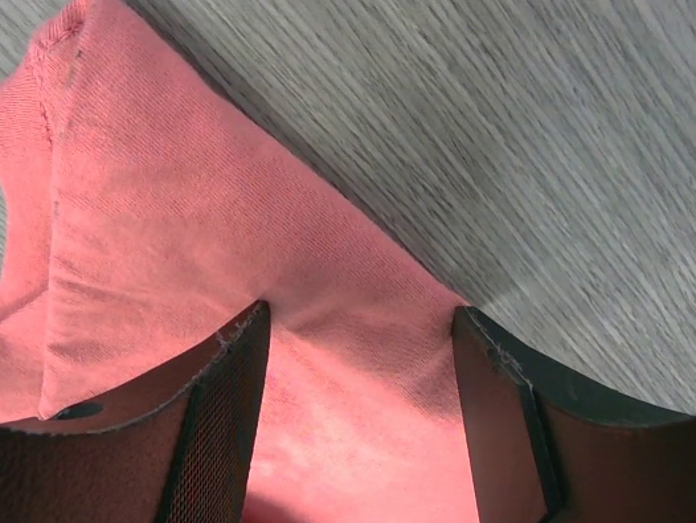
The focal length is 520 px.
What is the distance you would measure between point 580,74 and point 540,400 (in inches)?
3.14

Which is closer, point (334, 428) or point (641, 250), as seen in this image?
point (641, 250)

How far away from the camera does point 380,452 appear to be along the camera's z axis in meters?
0.176

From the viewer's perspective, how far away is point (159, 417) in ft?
0.240

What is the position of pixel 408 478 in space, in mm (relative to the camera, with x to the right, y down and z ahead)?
(21, 76, 180)

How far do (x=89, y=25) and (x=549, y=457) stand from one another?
0.412 ft

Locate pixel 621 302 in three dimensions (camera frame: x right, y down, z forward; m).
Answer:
(0.079, 0.012, 0.146)

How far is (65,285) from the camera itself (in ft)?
0.499

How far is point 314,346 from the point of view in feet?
0.511

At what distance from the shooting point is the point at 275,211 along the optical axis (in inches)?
5.38

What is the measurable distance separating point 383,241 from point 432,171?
0.90 inches

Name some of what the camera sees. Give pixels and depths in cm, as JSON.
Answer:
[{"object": "salmon cloth", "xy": [151, 252], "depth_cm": 14.5}]

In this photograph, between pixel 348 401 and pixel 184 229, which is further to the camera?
pixel 348 401

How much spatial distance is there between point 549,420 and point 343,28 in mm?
93

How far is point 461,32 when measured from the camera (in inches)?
4.57

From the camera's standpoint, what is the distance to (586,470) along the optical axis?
0.061 metres

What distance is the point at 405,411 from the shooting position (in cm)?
16.3
